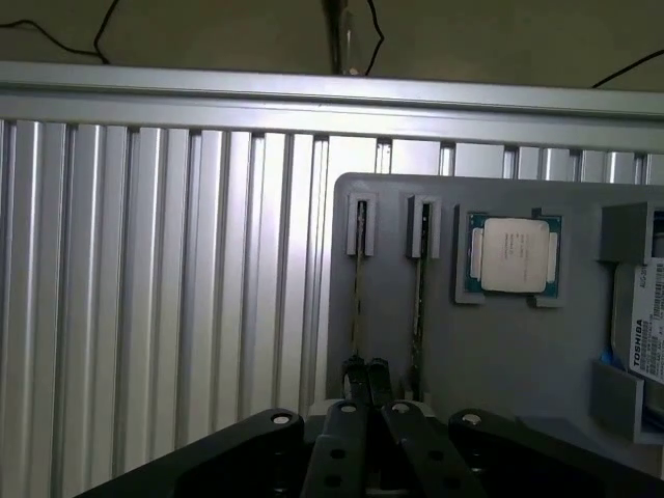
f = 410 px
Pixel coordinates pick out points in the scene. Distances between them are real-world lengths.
- straight-line distance the spot at pixel (468, 389) to the spot at pixel (123, 99): 0.282 metres
- range to the spot at pixel (468, 389): 0.247 metres
- distance from the spot at pixel (392, 310) to the spot at pixel (134, 390): 0.172 metres
- the spot at pixel (270, 214) depth (from camera): 0.258 metres
- the spot at pixel (28, 83) camera depth: 0.257 metres
